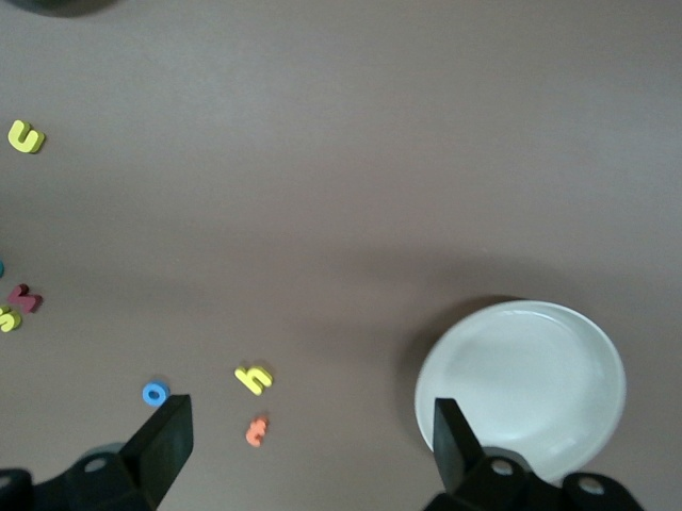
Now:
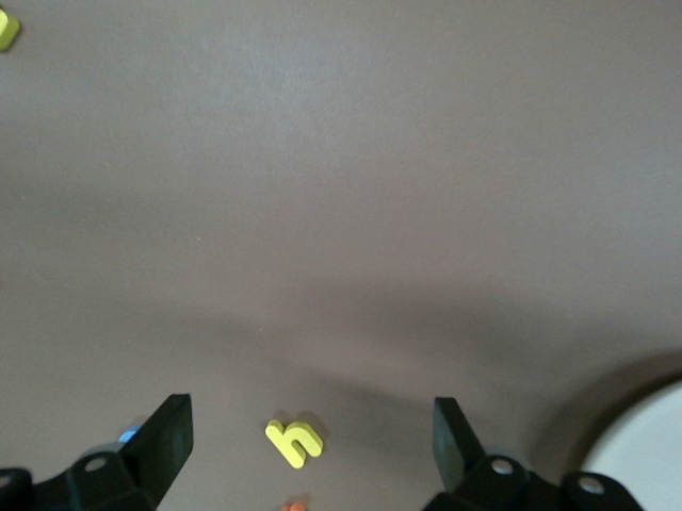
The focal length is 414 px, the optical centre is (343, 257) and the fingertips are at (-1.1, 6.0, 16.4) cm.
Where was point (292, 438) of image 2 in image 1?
[252, 376]
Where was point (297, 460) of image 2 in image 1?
[257, 389]
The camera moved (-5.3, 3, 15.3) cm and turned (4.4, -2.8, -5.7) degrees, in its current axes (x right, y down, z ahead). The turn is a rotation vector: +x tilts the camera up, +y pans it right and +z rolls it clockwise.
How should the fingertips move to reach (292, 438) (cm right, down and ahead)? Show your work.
In image 1: (252, 376)
Lens distortion: small
With the camera's turn undone = (252, 376) rotated by (-4.4, 2.8, 5.7) degrees = (258, 401)
Shift in y = 401 - 438 = -37 px
Pixels from centre = 401 - 257 = 144 px
Depth = (focal length × move down - pixels from centre × move ahead) / shift = (414 × 3 - 144 × 15.3) / (-37) = (1242 - 2203.2) / (-37) = -961.2 / (-37) = 26.0 cm
Right of the camera ≈ -3.2 cm
Down from the camera ≈ 11.5 cm
From the fingertips = (right, down, depth) - fingertips = (-3.2, 11.5, 26.0) - (-1.1, 6.0, 16.4) = (-2.1, 5.5, 9.6) cm
Between the fingers? no
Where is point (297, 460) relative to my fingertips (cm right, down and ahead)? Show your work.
In image 1: (257, 389)
Lens distortion: small
With the camera's turn undone = (257, 389) rotated by (-4.4, 2.8, 5.7) degrees = (261, 415)
Shift in y = 415 - 460 = -45 px
Pixels from centre = 415 - 257 = 158 px
Depth = (focal length × move down - pixels from centre × move ahead) / shift = (414 × 3 - 158 × 15.3) / (-45) = (1242 - 2417.4) / (-45) = -1175.4 / (-45) = 26.1 cm
Right of the camera ≈ -2.9 cm
Down from the camera ≈ 13.0 cm
From the fingertips = (right, down, depth) - fingertips = (-2.9, 13.0, 26.1) - (-1.1, 6.0, 16.4) = (-1.8, 7.0, 9.7) cm
Between the fingers? no
